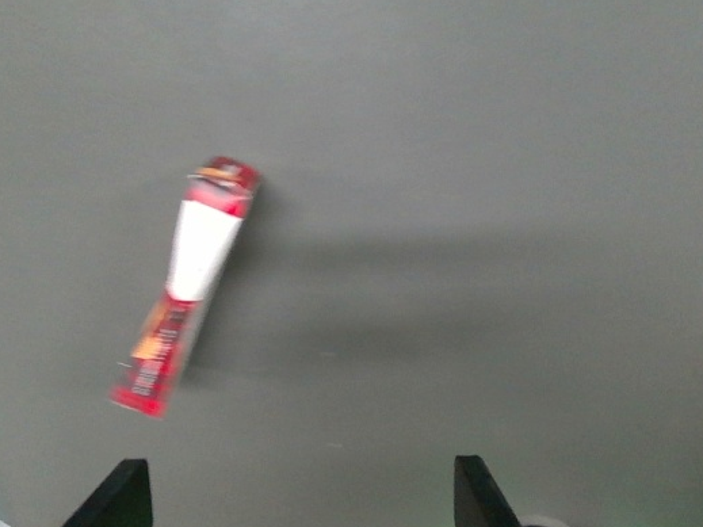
Q: Depth to the spot at pixel column 508, row 512, please.
A: 0.052m
B: 0.112m
C: 0.244m
A: B: 0.112m
Q: nearer the camera? the spot at pixel column 186, row 285 or the spot at pixel column 649, row 457
A: the spot at pixel column 649, row 457
B: the spot at pixel column 186, row 285
A: B: the spot at pixel column 186, row 285
Q: Check whether the distance from the camera to the spot at pixel column 660, row 248 is below 1m.
A: No
B: Yes
A: B: Yes
Q: Let me know the depth of the spot at pixel column 260, row 164.
A: 0.479m
B: 0.279m
A: A: 0.479m
Q: What's the distance from my viewpoint to the spot at pixel column 10, row 216?
A: 0.873m
B: 0.480m
A: B: 0.480m
Q: how far is it the spot at pixel column 660, row 248 to the spot at pixel column 186, row 285
A: 0.301m
B: 0.444m
C: 0.655m
A: B: 0.444m
Q: Say the depth of the spot at pixel column 440, row 377.
A: 0.551m
B: 1.205m
A: A: 0.551m
Q: what's the real distance the spot at pixel column 508, row 512 to the spot at pixel column 10, row 216
A: 1.074m
B: 0.518m
C: 0.250m
A: B: 0.518m
